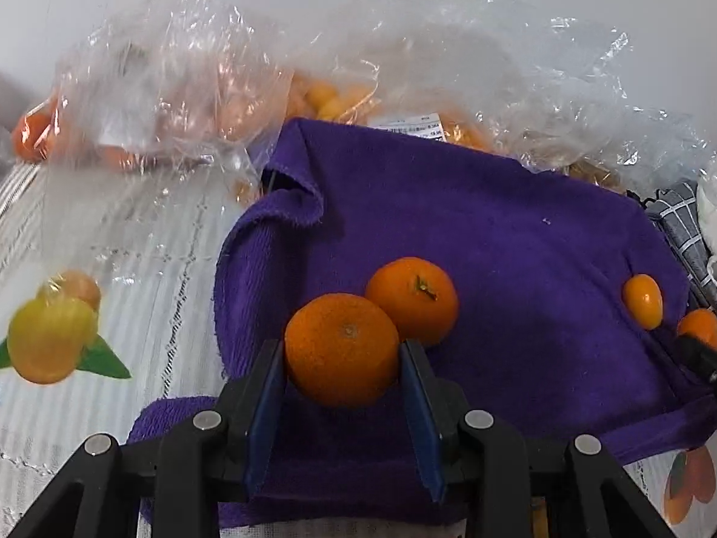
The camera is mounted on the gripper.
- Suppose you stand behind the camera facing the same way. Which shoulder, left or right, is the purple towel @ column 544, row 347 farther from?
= left
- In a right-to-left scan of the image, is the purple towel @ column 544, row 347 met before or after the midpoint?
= before
